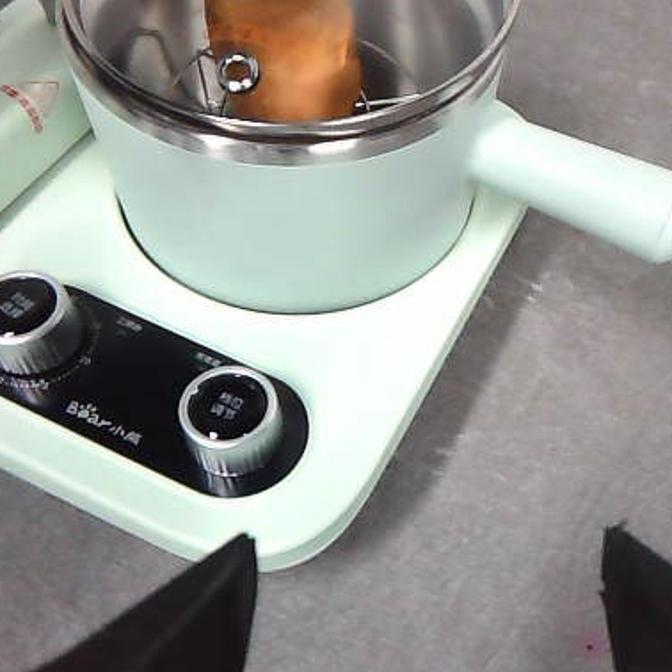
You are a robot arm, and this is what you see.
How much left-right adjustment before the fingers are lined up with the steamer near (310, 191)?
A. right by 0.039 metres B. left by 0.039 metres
B.
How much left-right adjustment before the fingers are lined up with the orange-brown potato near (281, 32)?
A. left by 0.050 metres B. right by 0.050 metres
A.
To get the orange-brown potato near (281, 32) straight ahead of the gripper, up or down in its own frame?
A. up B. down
A.
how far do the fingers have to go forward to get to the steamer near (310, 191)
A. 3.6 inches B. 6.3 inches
B.
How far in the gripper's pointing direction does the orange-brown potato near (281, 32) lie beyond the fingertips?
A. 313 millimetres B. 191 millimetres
B.
